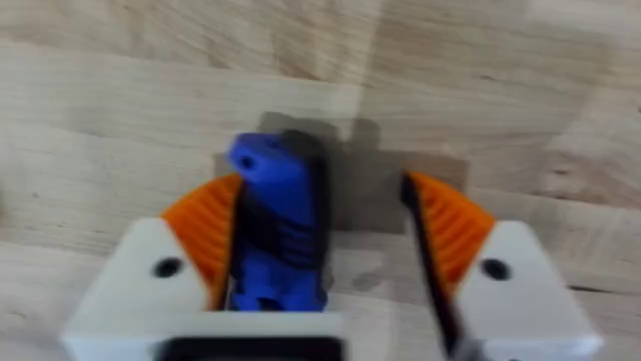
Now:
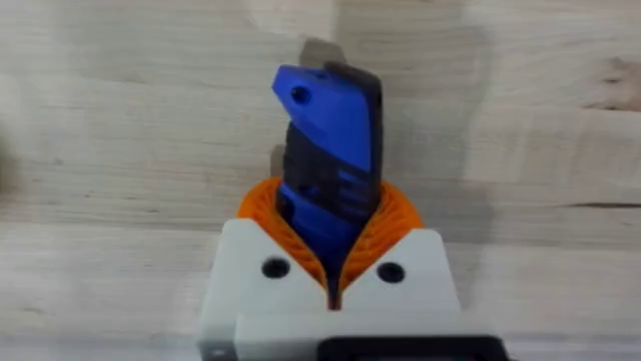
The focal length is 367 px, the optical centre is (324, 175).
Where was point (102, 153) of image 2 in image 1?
[72, 192]
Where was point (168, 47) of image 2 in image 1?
[129, 108]
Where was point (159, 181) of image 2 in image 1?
[123, 220]
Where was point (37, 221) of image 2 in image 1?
[17, 242]
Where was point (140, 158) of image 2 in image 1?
[106, 199]
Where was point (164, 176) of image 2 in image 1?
[127, 217]
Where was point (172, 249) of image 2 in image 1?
hidden
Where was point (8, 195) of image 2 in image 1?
out of view
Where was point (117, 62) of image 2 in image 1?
[84, 117]
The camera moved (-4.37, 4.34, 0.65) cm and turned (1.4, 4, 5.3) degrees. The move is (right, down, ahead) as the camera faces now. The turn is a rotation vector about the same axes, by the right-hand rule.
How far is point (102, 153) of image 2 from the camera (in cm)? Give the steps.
Match in image 1: (72, 192)
Lens distortion: small
Without the rotation = (72, 192) rotated by (-1.4, -4, -5.3) degrees = (35, 228)
Disparity in y = 228 - 153 = 75 px
Pixels from centre = 228 - 175 = 53 px
Depth = (focal length * move down - pixels from centre * move ahead) / disparity = (367 * 4.34 - 53 * 0.65) / 75 = (1592.78 - 34.45) / 75 = 1558.33 / 75 = 20.8 cm
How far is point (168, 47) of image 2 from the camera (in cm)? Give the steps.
Match in image 1: (129, 108)
Lens distortion: small
Without the rotation = (129, 108) rotated by (-1.4, -4, -5.3) degrees = (90, 135)
Disparity in y = 135 - 47 = 88 px
Pixels from centre = 135 - 175 = -40 px
Depth = (focal length * move down - pixels from centre * move ahead) / disparity = (367 * 4.34 - (-40) * 0.65) / 88 = (1592.78 - (-26)) / 88 = 1618.78 / 88 = 18.4 cm
